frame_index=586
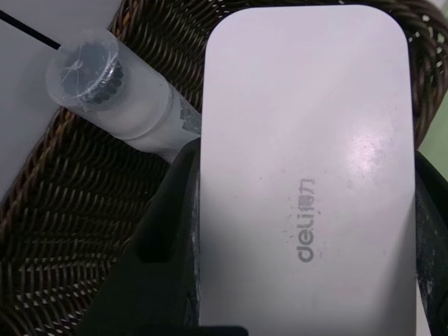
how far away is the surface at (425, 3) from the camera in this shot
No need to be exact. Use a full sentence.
Relative to the camera, the surface at (425, 3) sits at a depth of 7 inches.
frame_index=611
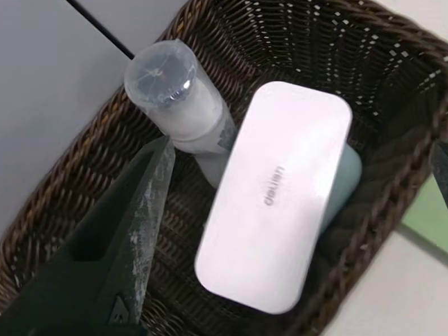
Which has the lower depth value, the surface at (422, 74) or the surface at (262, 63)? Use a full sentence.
Depth-wise, of the surface at (422, 74) and the surface at (262, 63), the nearer is the surface at (422, 74).
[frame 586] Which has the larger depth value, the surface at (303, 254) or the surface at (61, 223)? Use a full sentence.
Between the surface at (303, 254) and the surface at (61, 223), the object deeper in the scene is the surface at (61, 223).
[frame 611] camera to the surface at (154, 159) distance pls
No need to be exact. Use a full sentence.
Along the camera's viewing axis, the surface at (154, 159) is 4 inches out.
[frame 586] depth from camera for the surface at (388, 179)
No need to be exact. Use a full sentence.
The surface at (388, 179) has a depth from the camera of 4 inches.
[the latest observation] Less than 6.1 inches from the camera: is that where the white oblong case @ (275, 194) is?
No.
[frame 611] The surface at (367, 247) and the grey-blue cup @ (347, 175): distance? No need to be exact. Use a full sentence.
Between the surface at (367, 247) and the grey-blue cup @ (347, 175), the distance is 2 inches.
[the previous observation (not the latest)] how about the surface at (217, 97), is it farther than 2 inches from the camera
Yes.
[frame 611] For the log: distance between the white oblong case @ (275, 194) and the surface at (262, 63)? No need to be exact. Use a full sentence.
The direct distance between the white oblong case @ (275, 194) and the surface at (262, 63) works out to 7 inches.
